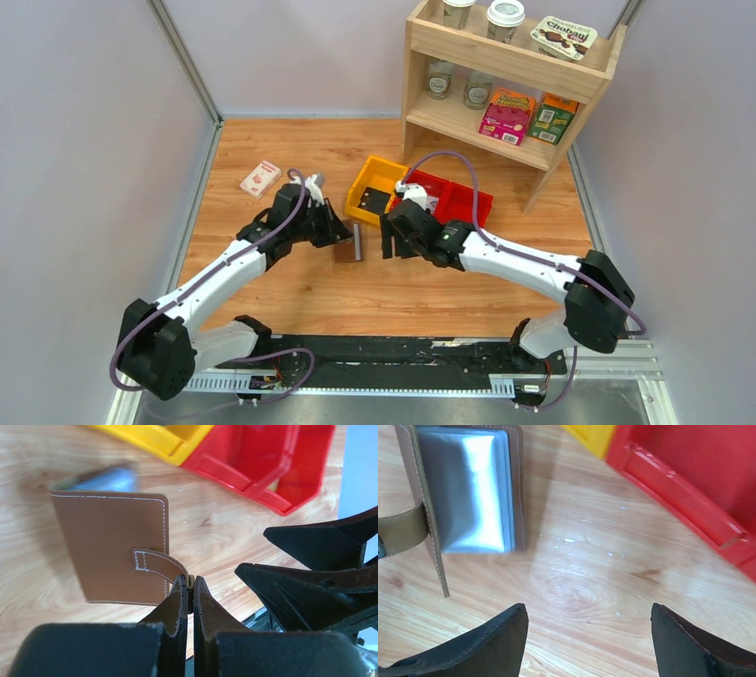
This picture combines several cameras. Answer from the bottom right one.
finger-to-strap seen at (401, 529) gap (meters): 0.10
